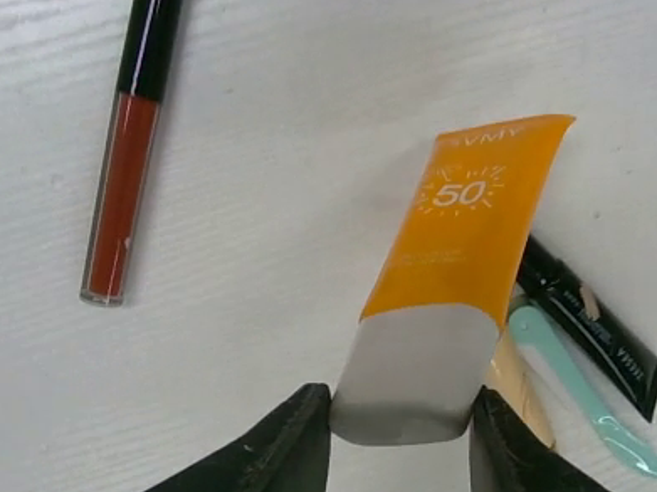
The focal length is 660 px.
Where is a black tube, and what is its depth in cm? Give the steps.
Position in the image: (597, 333)
Endpoints: (577, 343), (609, 311)
Size in pixels = sqrt((609 - 577)^2 + (343 - 311)^2) = 45 px
True size: about 1.7 cm
Distance from the camera = focal length * true size / size in pixels = 660 * 1.7 / 45 = 24.9 cm
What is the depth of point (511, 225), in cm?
15.8
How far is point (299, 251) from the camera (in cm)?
22.5
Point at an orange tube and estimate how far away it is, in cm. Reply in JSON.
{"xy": [454, 240], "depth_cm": 15.7}
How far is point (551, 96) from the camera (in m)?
0.23
